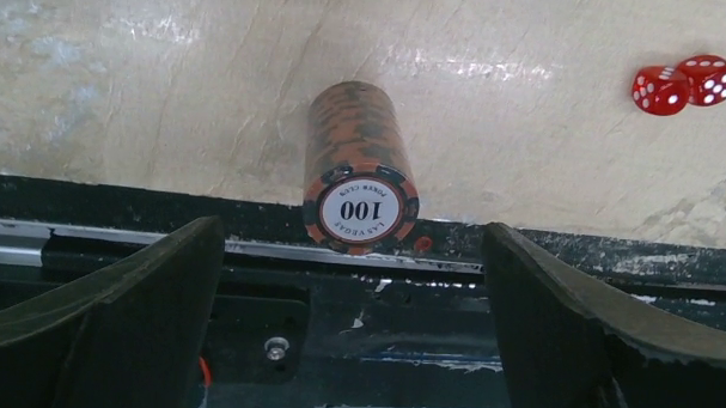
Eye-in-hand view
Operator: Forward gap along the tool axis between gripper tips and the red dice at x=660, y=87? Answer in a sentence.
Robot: The forward offset of the red dice at x=660, y=87 from the gripper's fingertips along the gripper's pointing direction is 8.8 centimeters.
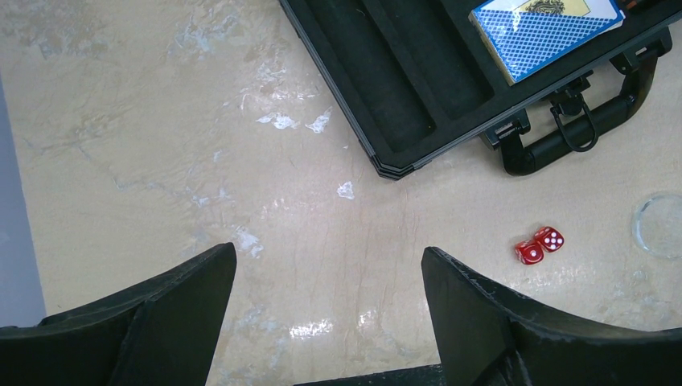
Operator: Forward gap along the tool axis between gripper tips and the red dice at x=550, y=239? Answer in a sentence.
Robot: The forward offset of the red dice at x=550, y=239 from the gripper's fingertips along the gripper's pointing direction is 9.3 centimeters.
